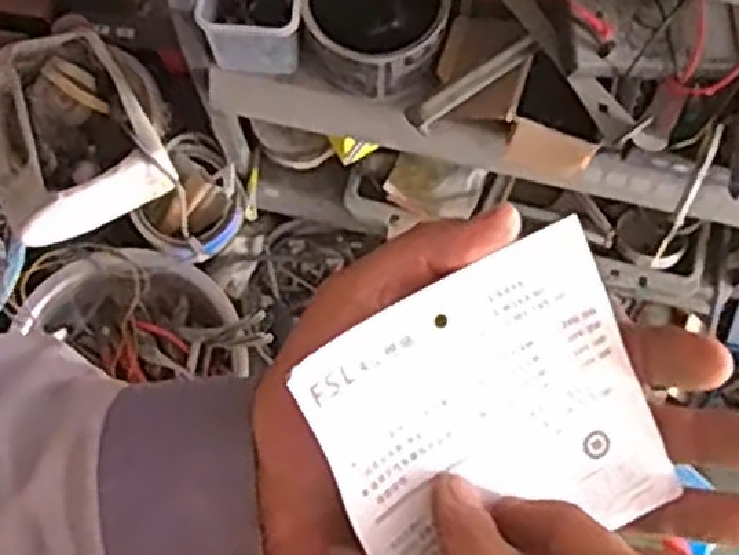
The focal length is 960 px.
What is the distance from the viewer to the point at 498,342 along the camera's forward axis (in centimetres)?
30.7

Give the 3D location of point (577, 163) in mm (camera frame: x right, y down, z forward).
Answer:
(219, -121, 1023)

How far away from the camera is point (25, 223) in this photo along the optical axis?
1.243m

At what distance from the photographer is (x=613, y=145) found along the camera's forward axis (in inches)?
38.87

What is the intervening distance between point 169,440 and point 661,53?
789 mm

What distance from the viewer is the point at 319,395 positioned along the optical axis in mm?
280

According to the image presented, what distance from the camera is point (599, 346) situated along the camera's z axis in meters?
0.317

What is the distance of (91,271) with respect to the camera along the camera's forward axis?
4.515ft

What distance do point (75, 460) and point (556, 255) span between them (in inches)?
6.60

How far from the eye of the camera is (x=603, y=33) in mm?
938

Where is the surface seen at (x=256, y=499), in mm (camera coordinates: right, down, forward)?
(-36, 70, 308)

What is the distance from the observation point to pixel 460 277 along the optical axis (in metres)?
0.300

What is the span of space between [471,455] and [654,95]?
0.774 metres

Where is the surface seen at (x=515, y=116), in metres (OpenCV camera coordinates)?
(0.150, -0.166, 0.992)

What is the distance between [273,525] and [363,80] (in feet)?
2.440

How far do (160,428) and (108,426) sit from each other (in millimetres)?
19

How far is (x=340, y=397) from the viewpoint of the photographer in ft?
0.937

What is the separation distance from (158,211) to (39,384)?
1.067 metres
